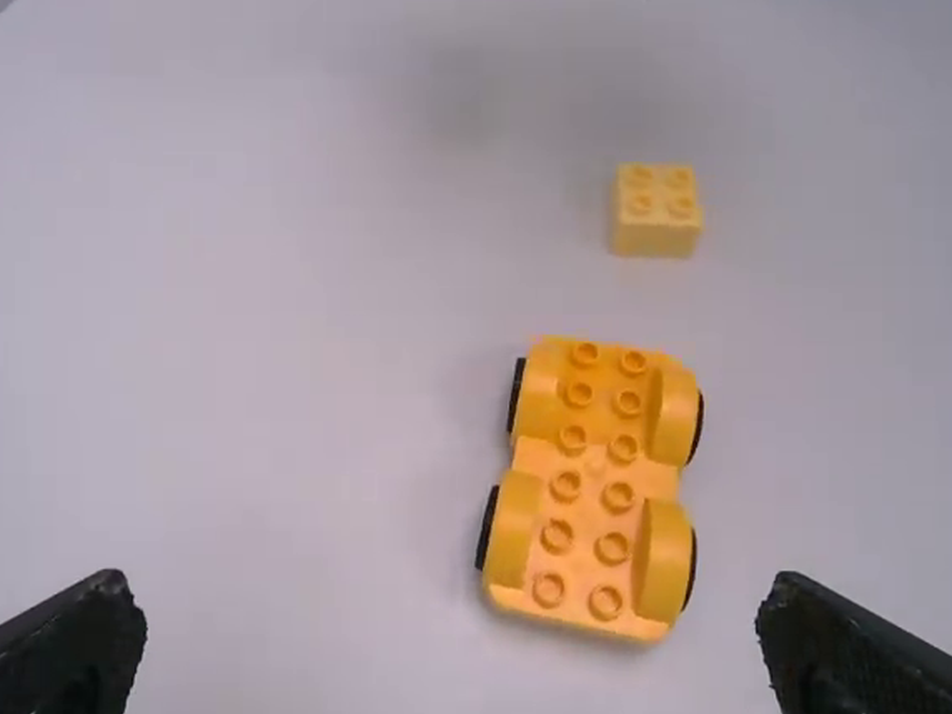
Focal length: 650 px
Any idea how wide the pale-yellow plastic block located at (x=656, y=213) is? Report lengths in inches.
It measures about 1.4 inches.

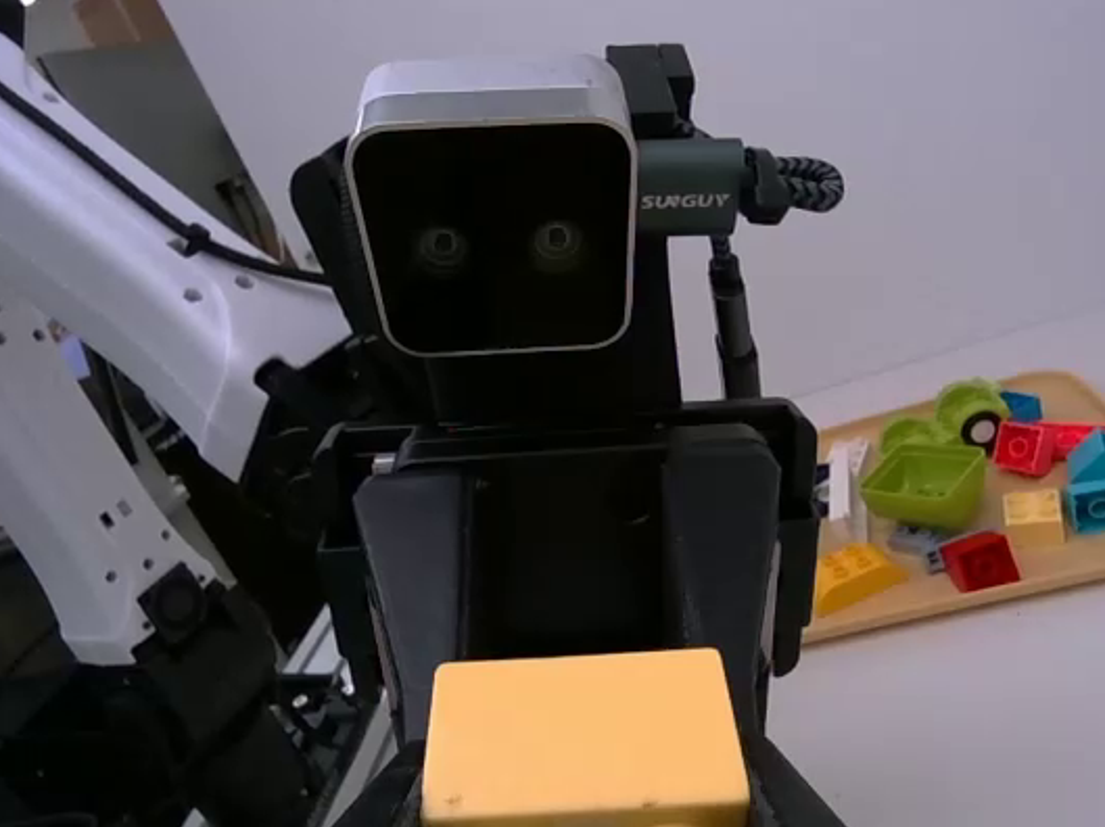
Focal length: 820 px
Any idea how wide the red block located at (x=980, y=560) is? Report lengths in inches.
It measures about 1.5 inches.

